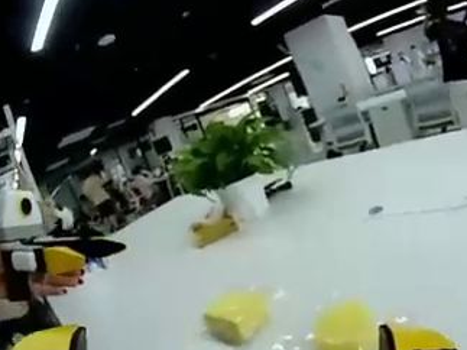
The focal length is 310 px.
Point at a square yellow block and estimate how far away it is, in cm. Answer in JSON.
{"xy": [237, 316], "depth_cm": 41.0}
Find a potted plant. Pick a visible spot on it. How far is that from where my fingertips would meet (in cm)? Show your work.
Where the fingertips would meet: pixel (257, 320), depth ~ 12.8 cm
Potted plant: pixel (219, 164), depth ~ 85.8 cm
Ahead = object depth - fingertip depth = 85.8 - 12.8 = 73.0 cm
Right of the fingertips ~ -4.8 cm
Down from the fingertips ~ -14.6 cm
Distance = sqrt(ahead**2 + right**2 + down**2) = sqrt(73.0**2 + (-4.8)**2 + (-14.6)**2) = 74.6 cm
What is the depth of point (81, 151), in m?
5.43
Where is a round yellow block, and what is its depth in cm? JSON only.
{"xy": [347, 330], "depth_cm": 29.2}
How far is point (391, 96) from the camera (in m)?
2.92
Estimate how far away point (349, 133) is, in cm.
344.7
